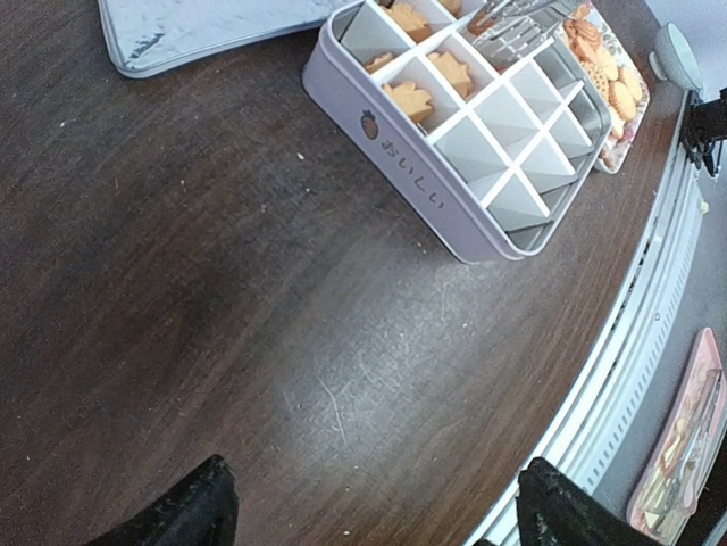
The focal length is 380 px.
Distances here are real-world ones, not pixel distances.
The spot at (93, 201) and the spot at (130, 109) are 0.058 m apart.
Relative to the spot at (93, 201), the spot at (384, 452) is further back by 0.063 m.
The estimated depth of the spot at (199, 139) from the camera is 0.195 m.
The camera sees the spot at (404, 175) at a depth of 0.224 m.
